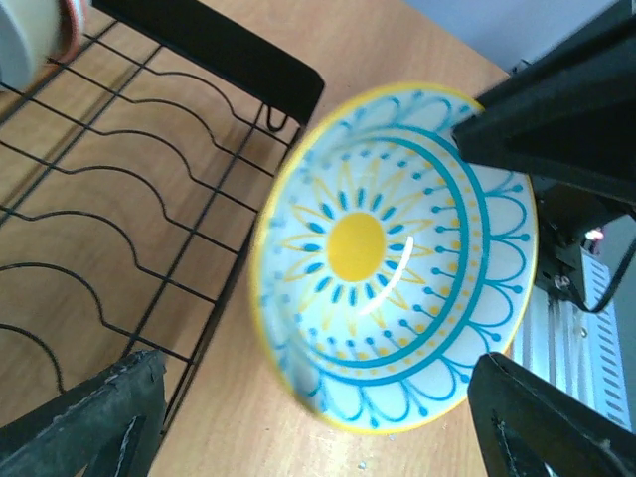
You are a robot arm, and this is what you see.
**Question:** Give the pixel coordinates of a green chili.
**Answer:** I can't answer that: there isn't a green chili in the photo.

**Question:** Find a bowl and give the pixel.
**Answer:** (393, 258)

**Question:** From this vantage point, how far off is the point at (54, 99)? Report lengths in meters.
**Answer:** Around 0.268m

